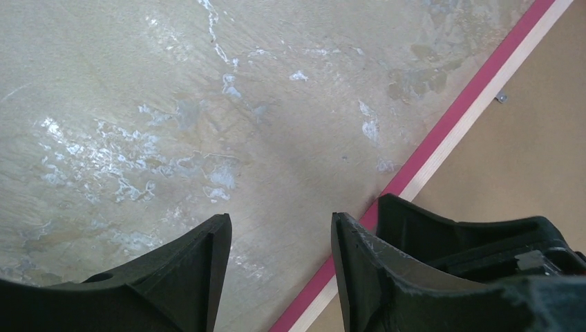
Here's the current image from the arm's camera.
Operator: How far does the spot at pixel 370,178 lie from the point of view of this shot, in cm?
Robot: Estimated at 25.2 cm.
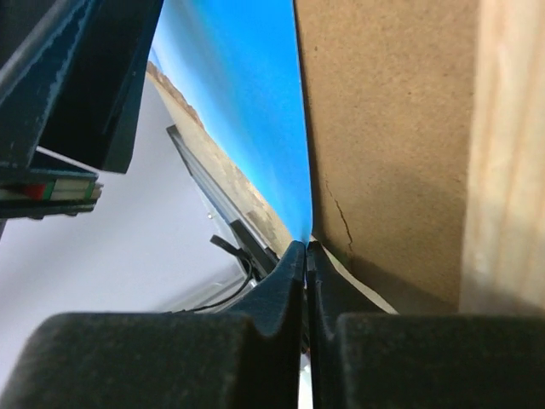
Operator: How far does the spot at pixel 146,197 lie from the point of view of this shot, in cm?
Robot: Estimated at 53.0 cm.
